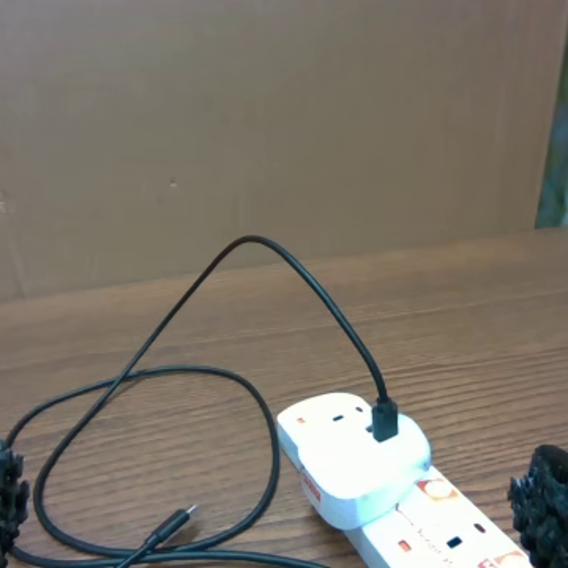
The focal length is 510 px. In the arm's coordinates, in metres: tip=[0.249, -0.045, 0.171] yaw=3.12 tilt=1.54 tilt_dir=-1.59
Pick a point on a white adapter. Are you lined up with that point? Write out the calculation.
White adapter: at (358, 472)
Going straight down, the gripper lands: below the picture
Error right in the picture ≈ 0.031 m
Error up in the picture ≈ 0.123 m
Picture right, in the arm's axes = (cos(yaw), sin(yaw)) = (cos(3.12), sin(3.12)) = (-1.000, 0.022)
Picture up, in the arm's axes = (-sin(yaw), cos(yaw)) = (-0.022, -1.000)
Move = error right · picture right + error up · picture up = 0.031 · (-1.000, 0.022) + 0.123 · (-0.022, -1.000) = (-0.034, -0.122) m
New position = tip + move = (0.249, -0.045) + (-0.034, -0.122) = (0.215, -0.167) m
Distance to move = √((-0.034)² + (-0.122)²) = 0.127 m
Lined up (within 0.02 m)? 0.127 ≥ 0.02, so no
